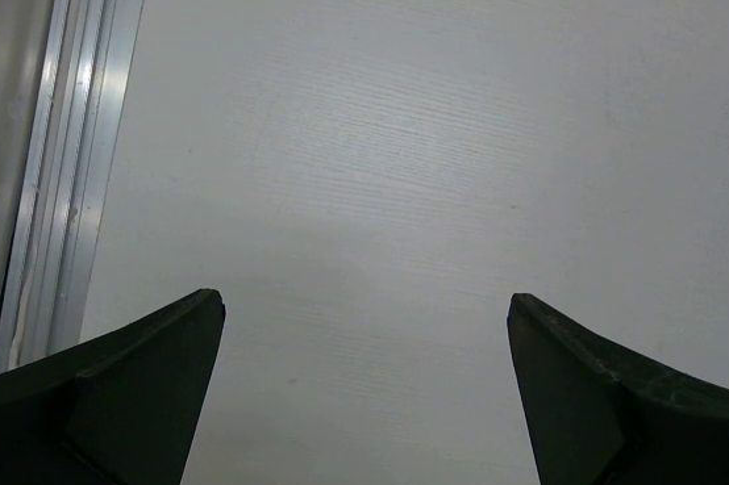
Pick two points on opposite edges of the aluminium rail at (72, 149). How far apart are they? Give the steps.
Real size ≈ 5.8 cm
Endpoints: (30, 142), (112, 156)
Size in the image = √((112 - 30)² + (156 - 142)²) = 83 px
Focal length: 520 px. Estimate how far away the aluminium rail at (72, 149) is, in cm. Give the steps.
Distance = focal length · real size / size in the image = 520 · 5.8 / 83 = 36.3 cm
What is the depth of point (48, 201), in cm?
36.7
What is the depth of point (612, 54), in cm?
42.4
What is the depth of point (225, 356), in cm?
37.8
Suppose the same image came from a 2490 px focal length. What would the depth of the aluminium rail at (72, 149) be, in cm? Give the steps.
Distance = focal length · real size / size in the image = 2490 · 5.8 / 83 = 174.0 cm
